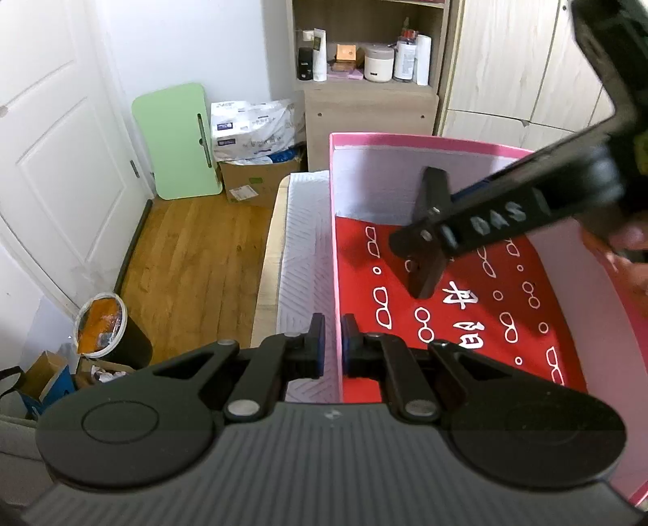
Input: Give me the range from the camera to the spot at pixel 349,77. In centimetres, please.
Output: 91.5 cm.
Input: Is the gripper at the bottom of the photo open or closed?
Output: It is open.
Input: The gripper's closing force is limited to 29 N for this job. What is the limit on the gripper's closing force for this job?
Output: The gripper's closing force is limited to 29 N.
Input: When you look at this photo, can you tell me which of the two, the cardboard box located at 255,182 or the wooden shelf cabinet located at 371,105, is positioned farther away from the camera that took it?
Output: The cardboard box.
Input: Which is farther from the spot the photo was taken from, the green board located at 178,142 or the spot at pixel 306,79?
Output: The green board located at 178,142.
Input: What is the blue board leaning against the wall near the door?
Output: The board is light green, not blue.
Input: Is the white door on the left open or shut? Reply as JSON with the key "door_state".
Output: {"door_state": "shut"}
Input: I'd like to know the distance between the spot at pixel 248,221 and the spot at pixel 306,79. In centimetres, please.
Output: 67.4 cm.
